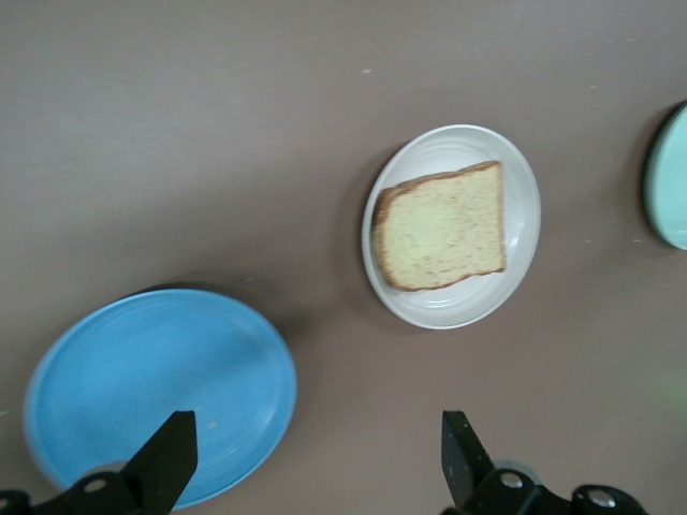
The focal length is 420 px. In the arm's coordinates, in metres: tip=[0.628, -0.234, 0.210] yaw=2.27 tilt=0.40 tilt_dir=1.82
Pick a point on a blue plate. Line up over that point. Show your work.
Blue plate: pixel (158, 353)
Where the gripper would land: (246, 274)
Error right in the picture ≈ -0.078 m
Error up in the picture ≈ -0.057 m
Picture right, in the arm's axes = (cos(yaw), sin(yaw)) = (cos(2.27), sin(2.27)) = (-0.644, 0.765)
Picture up, in the arm's axes = (-sin(yaw), cos(yaw)) = (-0.765, -0.644)
Move = error right × picture right + error up × picture up = -0.078 × (-0.644, 0.765) + (-0.057) × (-0.765, -0.644) = (0.094, -0.023) m
New position = tip + move = (0.628, -0.234) + (0.094, -0.023) = (0.722, -0.257) m
Length of the move = √(0.094² + (-0.023)²) = 0.097 m
Already lined up (within 0.02 m)? 0.097 ≥ 0.02, so no
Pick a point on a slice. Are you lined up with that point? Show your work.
Slice: pixel (437, 225)
Where the gripper would land: (246, 274)
Error right in the picture ≈ 0.177 m
Error up in the picture ≈ 0.033 m
Picture right, in the arm's axes = (cos(yaw), sin(yaw)) = (cos(2.27), sin(2.27)) = (-0.644, 0.765)
Picture up, in the arm's axes = (-sin(yaw), cos(yaw)) = (-0.765, -0.644)
Move = error right × picture right + error up × picture up = 0.177 × (-0.644, 0.765) + 0.033 × (-0.765, -0.644) = (-0.139, 0.114) m
New position = tip + move = (0.628, -0.234) + (-0.139, 0.114) = (0.489, -0.120) m
Length of the move = √((-0.139)² + 0.114²) = 0.180 m
Lined up (within 0.02 m)? 0.180 ≥ 0.02, so no
